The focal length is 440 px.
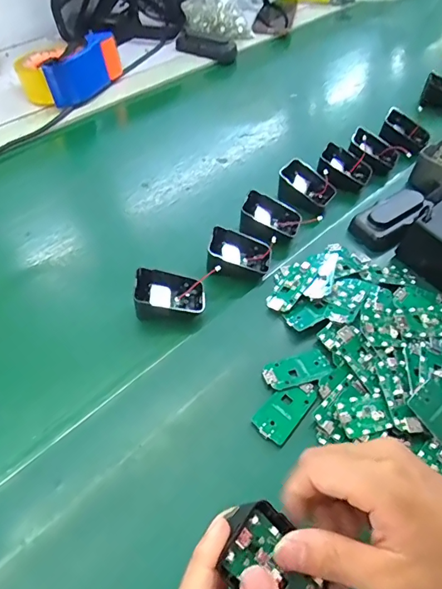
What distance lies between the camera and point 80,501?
1.082 ft

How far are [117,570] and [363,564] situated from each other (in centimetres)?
17.8

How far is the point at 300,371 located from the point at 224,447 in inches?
3.88

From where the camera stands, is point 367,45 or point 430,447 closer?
point 430,447

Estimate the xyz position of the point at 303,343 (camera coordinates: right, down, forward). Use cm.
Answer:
(7.9, 4.7, 42.1)

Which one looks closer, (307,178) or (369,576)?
(369,576)

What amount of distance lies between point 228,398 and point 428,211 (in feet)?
0.932

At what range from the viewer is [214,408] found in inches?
14.86

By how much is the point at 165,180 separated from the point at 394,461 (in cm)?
45.4

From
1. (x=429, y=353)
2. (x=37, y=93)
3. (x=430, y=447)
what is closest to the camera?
(x=430, y=447)

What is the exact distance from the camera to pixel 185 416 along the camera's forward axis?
1.214 feet

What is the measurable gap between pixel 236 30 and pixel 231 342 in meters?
0.683

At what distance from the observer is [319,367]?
40.4cm

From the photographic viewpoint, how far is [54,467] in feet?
1.115

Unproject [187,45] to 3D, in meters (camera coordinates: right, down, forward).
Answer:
(-0.061, -0.449, 0.794)

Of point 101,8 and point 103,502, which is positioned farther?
point 101,8

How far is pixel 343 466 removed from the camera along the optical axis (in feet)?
0.783

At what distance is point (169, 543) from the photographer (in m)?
0.321

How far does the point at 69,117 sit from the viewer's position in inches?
25.88

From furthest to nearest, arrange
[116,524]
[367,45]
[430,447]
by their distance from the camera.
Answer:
[367,45], [430,447], [116,524]

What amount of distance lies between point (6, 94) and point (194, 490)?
679 mm

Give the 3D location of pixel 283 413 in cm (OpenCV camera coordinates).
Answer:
(5.3, 10.2, 37.6)

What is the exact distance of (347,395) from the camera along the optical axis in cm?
38.2
